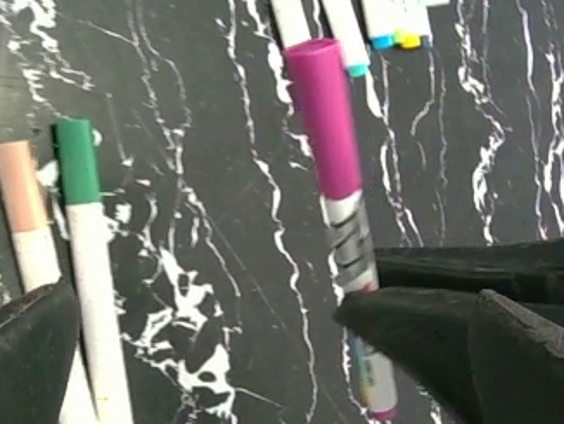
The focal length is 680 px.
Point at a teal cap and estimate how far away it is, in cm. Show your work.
Pixel: (78, 173)
Endpoints: (72, 120), (82, 203)
Size in pixels = √((82 − 72)² + (203 − 120)²) = 84 px
Real size ≈ 2.9 cm
Depth = focal length × real size / size in pixels = 680 × 2.9 / 84 = 23.5 cm
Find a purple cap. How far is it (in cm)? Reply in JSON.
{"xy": [317, 75], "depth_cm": 14.6}
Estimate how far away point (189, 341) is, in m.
0.287
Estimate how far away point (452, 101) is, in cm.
43.1
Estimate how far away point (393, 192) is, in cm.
38.7
